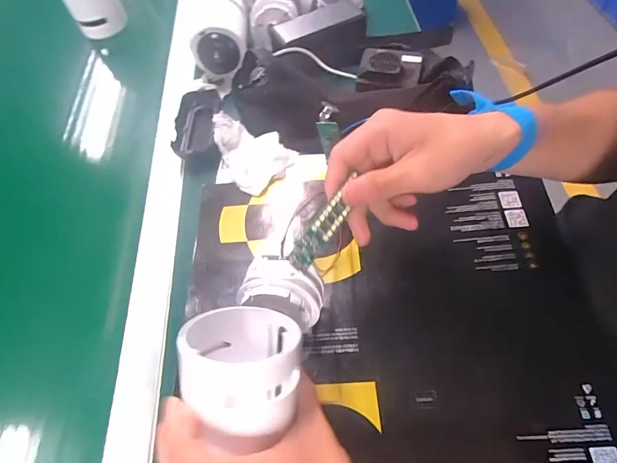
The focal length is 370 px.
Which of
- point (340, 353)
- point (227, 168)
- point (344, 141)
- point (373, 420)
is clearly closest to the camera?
point (344, 141)

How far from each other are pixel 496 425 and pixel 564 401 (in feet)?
0.196

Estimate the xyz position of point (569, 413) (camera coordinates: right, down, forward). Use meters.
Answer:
(0.205, 0.143, 0.291)

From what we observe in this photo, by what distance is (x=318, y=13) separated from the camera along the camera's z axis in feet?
1.658

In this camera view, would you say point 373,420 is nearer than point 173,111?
Yes

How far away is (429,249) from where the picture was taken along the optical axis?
37.0 centimetres

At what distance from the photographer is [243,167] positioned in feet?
1.402

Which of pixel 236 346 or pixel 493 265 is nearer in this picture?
pixel 236 346

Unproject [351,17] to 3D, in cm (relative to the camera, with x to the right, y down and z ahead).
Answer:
(5.9, -29.4, 51.0)

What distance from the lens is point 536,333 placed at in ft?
1.051

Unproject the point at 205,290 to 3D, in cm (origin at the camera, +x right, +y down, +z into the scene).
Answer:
(-10.1, 5.8, 36.4)

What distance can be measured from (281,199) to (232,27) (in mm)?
282

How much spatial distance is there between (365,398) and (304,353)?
0.207 feet

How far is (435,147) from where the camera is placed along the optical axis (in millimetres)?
237

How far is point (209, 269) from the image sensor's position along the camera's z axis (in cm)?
37.6

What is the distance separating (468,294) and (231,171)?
287 millimetres

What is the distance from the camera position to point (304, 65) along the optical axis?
1.536 feet

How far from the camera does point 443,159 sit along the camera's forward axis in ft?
0.782

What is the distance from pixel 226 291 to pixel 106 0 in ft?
1.620

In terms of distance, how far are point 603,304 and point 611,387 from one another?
6.4 cm

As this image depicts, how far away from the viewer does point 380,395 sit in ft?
1.012

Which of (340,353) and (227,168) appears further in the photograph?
(227,168)

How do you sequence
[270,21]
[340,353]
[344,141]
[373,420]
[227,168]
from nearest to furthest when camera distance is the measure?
[344,141], [373,420], [340,353], [227,168], [270,21]
